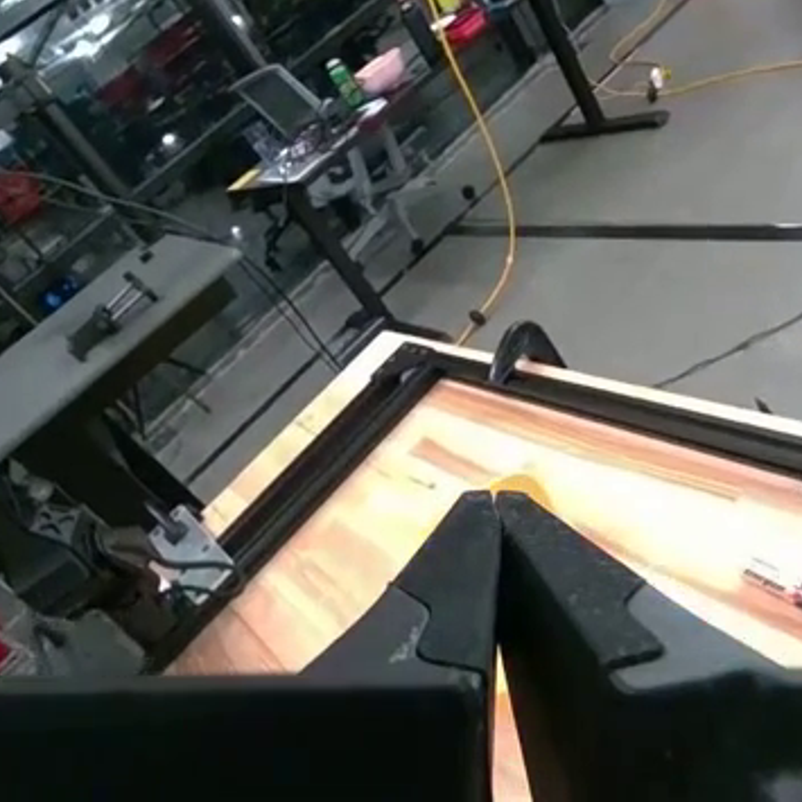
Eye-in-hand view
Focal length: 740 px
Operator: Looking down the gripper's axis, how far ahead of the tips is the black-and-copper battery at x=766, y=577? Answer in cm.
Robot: 26.6 centimeters.
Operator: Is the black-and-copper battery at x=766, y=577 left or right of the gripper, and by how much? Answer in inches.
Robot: 7.1 inches to the right.
